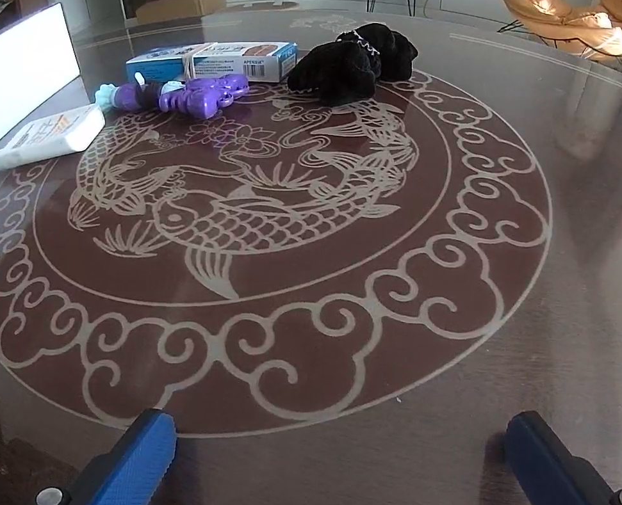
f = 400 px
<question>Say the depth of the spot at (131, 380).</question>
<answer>Its depth is about 123 mm.</answer>
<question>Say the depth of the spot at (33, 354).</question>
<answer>Its depth is about 132 mm.</answer>
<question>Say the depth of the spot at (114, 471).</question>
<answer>Its depth is about 72 mm.</answer>
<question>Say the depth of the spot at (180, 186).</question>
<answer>Its depth is about 196 mm.</answer>
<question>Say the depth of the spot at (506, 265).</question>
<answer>Its depth is about 148 mm.</answer>
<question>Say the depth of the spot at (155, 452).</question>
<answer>Its depth is about 92 mm.</answer>
